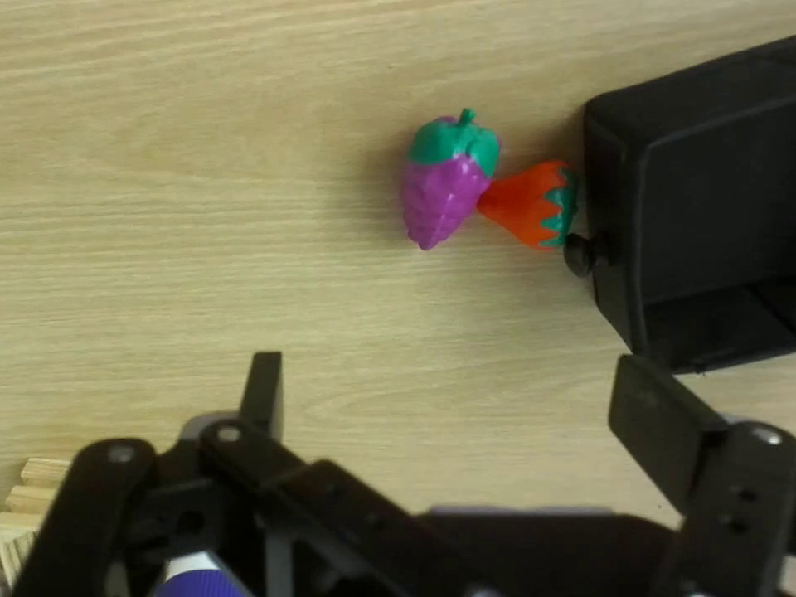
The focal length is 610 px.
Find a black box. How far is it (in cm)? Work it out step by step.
Pixel: (726, 143)
Edge pixels: (718, 59), (718, 366)
Size in pixels = 366 − 59 = 307 px
Physical size ≈ 15.5 cm
Distance from the camera = focal length × physical size ÷ size in pixels = 610 × 15.5 ÷ 307 = 30.8 cm
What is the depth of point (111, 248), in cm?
35.9
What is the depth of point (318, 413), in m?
0.43
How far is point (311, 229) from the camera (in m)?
0.35
